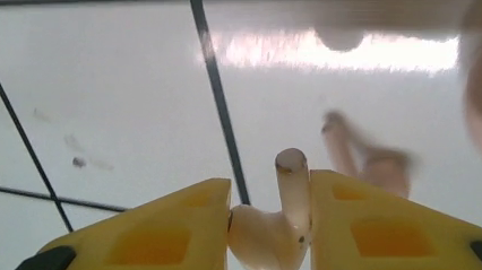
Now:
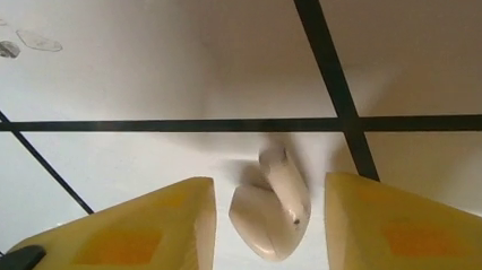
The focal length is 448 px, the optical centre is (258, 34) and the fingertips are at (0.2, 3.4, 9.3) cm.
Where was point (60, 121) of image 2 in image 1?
[96, 203]
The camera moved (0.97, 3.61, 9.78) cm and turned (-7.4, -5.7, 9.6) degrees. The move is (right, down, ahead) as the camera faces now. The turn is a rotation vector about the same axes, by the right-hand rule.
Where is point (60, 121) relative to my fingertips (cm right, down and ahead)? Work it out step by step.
In image 1: (96, 203)
Lens distortion: small
Corrected for the turn = (96, 203) rotated by (7.4, 5.7, -9.6) degrees = (174, 155)
Parallax in x = 174 - 60 = 114 px
Pixels from centre = 174 - 258 = -84 px
Depth = (focal length · move right - pixels from centre · move ahead) / parallax = (448 · 0.97 - (-84) · 9.78) / 114 = (434.56 - (-821.52)) / 114 = 1256.08 / 114 = 11.0 cm
Right of the camera = (x - centre x) · depth / focal length = (60 - 258) · 11.0 / 448 = -4.9 cm
Down from the camera = (y - centre y) · depth / focal length = (121 - 34) · 11.0 / 448 = 2.1 cm
From the fingertips = (right, down, depth) - fingertips = (-4.9, 2.1, 11.0) - (0.2, 3.4, 9.3) = (-5.1, -1.3, 1.7) cm
Would the fingertips close on that exact spot? no
